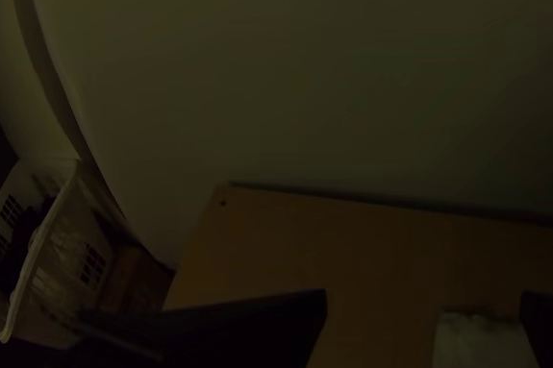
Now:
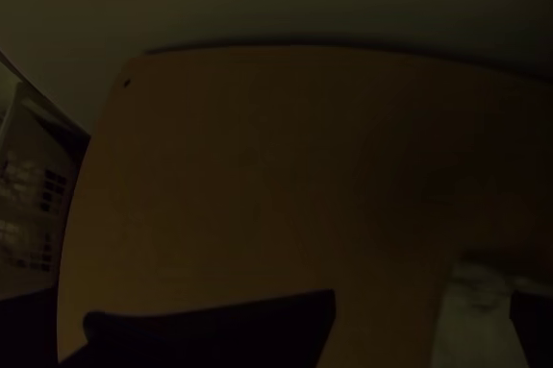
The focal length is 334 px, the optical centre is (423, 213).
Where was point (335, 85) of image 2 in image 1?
[373, 225]
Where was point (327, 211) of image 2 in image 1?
[374, 292]
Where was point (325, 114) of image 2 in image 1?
[369, 242]
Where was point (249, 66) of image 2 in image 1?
[319, 210]
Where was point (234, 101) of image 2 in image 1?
[312, 230]
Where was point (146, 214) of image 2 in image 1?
[252, 289]
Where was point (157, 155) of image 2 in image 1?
[258, 255]
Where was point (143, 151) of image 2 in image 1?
[246, 251]
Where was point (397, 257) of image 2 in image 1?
[413, 313]
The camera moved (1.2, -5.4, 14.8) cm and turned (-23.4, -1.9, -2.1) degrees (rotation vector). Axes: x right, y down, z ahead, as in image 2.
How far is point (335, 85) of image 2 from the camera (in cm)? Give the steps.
Same point in image 1: (373, 225)
Lens distortion: too large to triangulate
Estimated depth ≈ 17.8 cm
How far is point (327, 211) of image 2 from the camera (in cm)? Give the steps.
Same point in image 1: (374, 292)
Lens distortion: small
Corrected for the turn = (374, 292) rotated by (23.4, 1.9, 2.1) degrees = (386, 152)
Shift in x = 386 - 327 = 59 px
Pixels from centre = 386 - 423 = -37 px
Depth = (focal length × move right - pixels from centre × move ahead) / shift = (334 × 1.2 - (-37) × 14.8) / 59 = (400.8 - (-547.6)) / 59 = 948.4 / 59 = 16.1 cm
